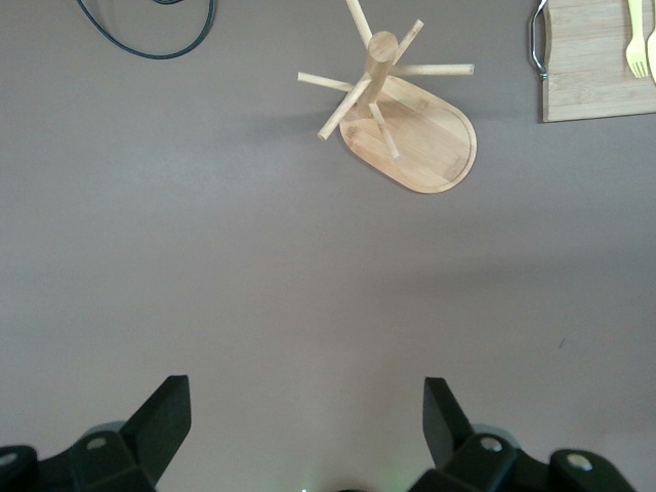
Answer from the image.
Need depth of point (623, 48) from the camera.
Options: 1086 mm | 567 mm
567 mm
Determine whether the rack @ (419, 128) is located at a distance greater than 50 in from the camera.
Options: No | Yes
No
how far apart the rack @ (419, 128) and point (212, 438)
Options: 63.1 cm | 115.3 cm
63.1 cm
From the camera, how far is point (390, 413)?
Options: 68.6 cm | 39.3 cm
68.6 cm
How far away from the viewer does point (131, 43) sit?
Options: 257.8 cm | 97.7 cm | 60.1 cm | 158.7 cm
60.1 cm
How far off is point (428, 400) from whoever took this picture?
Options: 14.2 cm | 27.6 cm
14.2 cm
